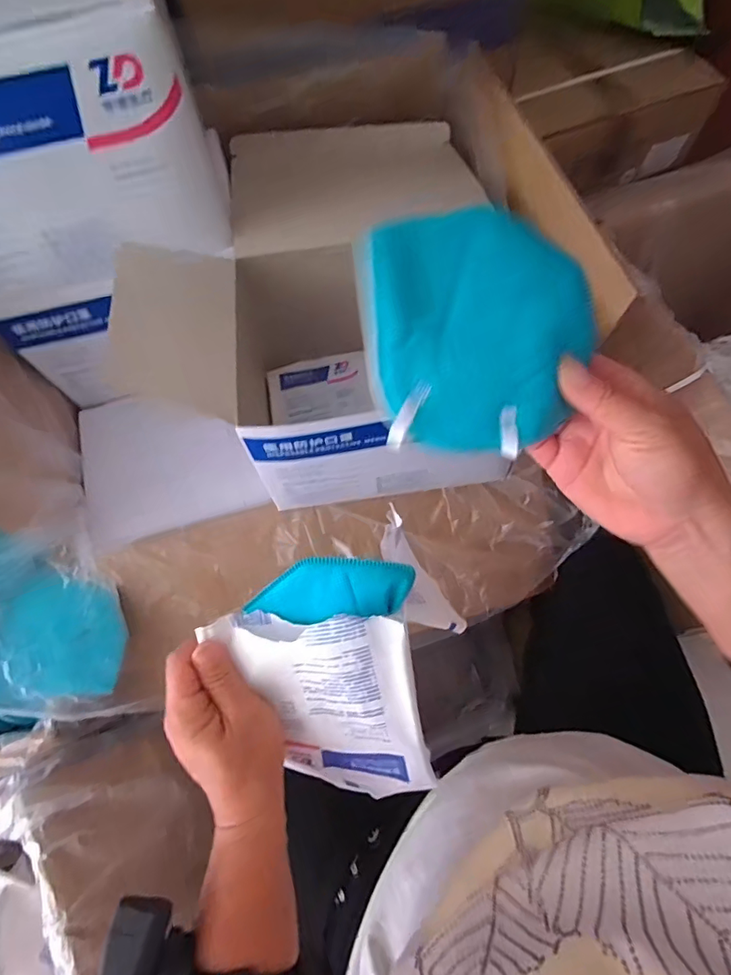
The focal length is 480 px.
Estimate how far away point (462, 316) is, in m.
0.22
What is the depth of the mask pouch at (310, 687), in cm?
30.7
